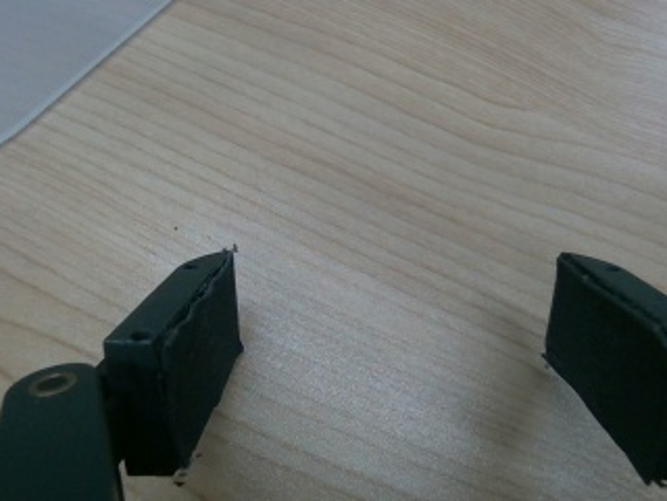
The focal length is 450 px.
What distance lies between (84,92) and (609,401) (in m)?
0.150

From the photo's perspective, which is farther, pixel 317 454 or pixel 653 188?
pixel 653 188

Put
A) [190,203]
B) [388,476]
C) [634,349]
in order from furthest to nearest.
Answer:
[190,203] > [388,476] > [634,349]

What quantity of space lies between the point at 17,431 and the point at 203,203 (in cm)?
7.5

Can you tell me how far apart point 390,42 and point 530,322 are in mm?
100

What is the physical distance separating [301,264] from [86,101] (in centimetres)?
8.0

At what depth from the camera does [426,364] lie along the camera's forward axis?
0.336 feet

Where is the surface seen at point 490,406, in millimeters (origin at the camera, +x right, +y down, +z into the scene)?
(35, 34, 99)

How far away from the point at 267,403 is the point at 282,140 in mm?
71

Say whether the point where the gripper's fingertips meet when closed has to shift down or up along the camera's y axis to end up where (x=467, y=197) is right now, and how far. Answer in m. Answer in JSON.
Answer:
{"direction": "up", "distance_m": 0.021}

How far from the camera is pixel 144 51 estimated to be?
14.1 centimetres

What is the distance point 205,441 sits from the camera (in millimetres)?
93

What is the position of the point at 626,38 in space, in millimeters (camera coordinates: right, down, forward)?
(106, -77, 158)

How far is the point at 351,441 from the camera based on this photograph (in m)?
0.094

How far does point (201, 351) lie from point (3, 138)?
0.097 meters

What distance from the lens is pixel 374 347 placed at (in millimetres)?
104

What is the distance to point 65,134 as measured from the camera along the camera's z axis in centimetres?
12.6

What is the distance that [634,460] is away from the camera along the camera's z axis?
69mm

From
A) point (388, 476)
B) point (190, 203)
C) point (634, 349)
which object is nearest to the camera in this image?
point (634, 349)

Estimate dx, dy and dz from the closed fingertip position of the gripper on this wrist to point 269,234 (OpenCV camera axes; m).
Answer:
(-0.030, -0.010, 0.003)

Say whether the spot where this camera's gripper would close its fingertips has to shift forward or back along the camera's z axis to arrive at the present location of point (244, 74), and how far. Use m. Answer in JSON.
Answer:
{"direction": "forward", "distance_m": 0.028}

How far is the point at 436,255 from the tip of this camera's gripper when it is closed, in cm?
1.4

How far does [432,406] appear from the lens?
0.098 metres

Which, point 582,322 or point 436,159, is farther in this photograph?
point 436,159

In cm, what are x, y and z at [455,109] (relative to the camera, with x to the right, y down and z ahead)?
(3.8, -4.3, 13.8)

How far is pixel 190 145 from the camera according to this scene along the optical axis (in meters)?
0.126
